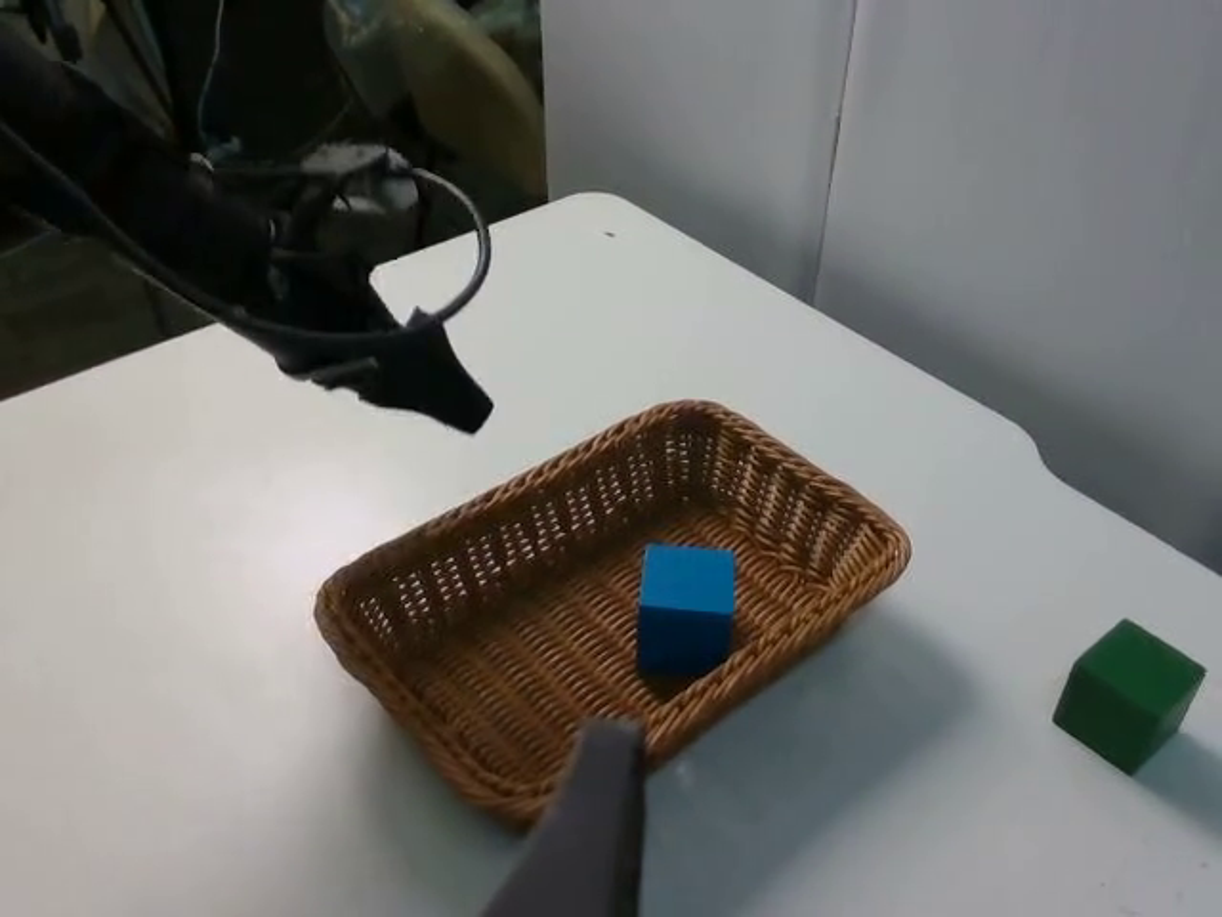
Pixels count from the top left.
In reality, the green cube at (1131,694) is 6.6 centimeters wide.
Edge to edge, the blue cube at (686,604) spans 5.1 centimeters.
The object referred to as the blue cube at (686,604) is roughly 7.3 centimeters long.
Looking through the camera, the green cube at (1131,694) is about 60.5 centimeters away.
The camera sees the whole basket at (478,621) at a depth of 68.5 centimeters.
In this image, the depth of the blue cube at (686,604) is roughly 62.3 centimeters.
